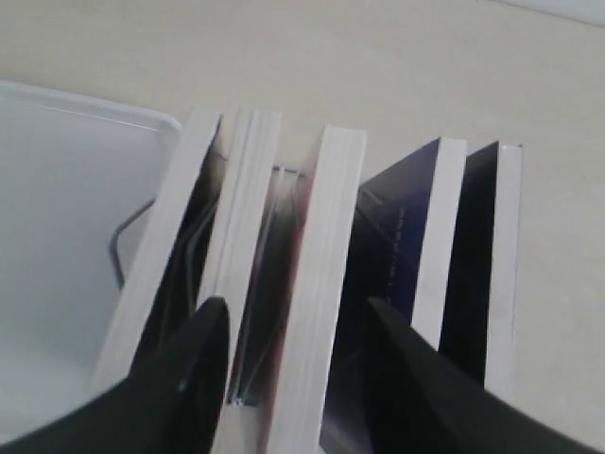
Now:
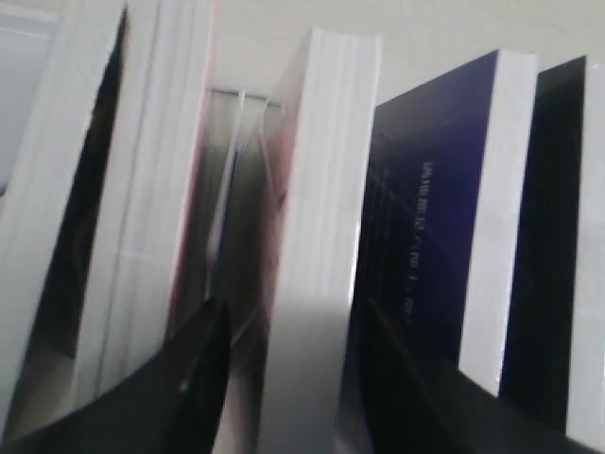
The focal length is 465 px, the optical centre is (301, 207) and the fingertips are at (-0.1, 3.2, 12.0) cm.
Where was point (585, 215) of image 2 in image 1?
[496, 244]
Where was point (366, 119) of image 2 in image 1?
[354, 184]
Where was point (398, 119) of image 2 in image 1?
[384, 185]
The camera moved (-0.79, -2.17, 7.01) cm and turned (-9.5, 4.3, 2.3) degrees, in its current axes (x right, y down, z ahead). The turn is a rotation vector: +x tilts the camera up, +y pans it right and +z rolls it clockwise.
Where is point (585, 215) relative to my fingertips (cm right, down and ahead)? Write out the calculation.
Same point in image 1: (496, 244)
Lens distortion: small
Without the rotation = (496, 244) rotated by (9.5, -4.3, -2.3) degrees = (456, 160)
Disparity in x = 456 - 585 = -129 px
Pixels from centre = 456 - 301 = 155 px
Depth = (focal length × move right - pixels from centre × move ahead) / disparity = (465 × (-0.79) - 155 × 7.01) / (-129) = (-367.35 - 1086.55) / (-129) = -1453.9 / (-129) = 11.3 cm
Right of the camera = (x - centre x) × depth / focal length = (585 - 301) × 11.3 / 465 = 6.9 cm
Down from the camera = (y - centre y) × depth / focal length = (215 - 207) × 11.3 / 465 = 0.2 cm
Offset = (right, down, depth) - fingertips = (6.9, 0.2, 11.3) - (-0.1, 3.2, 12.0) = (7.0, -3.0, -0.7) cm
Between the fingers? no
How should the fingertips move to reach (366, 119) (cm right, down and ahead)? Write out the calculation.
Same point in image 1: (354, 184)
Lens distortion: small
Without the rotation = (354, 184) rotated by (9.5, -4.3, -2.3) degrees = (317, 104)
Disparity in x = 317 - 366 = -49 px
Pixels from centre = 317 - 301 = 16 px
Depth = (focal length × move right - pixels from centre × move ahead) / disparity = (465 × (-0.79) - 16 × 7.01) / (-49) = (-367.35 - 112.16) / (-49) = -479.51 / (-49) = 9.8 cm
Right of the camera = (x - centre x) × depth / focal length = (366 - 301) × 9.8 / 465 = 1.4 cm
Down from the camera = (y - centre y) × depth / focal length = (119 - 207) × 9.8 / 465 = -1.9 cm
Offset = (right, down, depth) - fingertips = (1.4, -1.9, 9.8) - (-0.1, 3.2, 12.0) = (1.5, -5.1, -2.2) cm
Between the fingers? no
